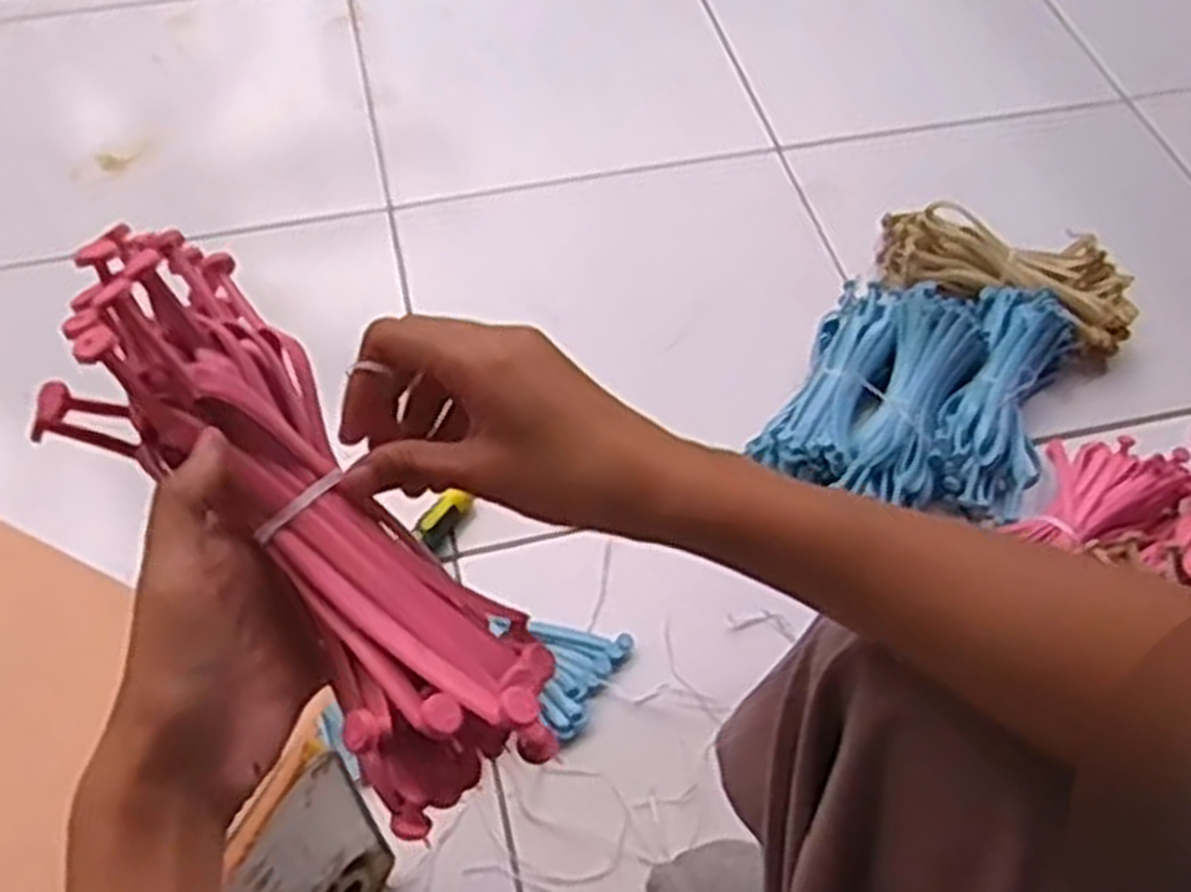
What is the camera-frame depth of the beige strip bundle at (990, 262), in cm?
98.8
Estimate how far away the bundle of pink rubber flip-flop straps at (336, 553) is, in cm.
35.9
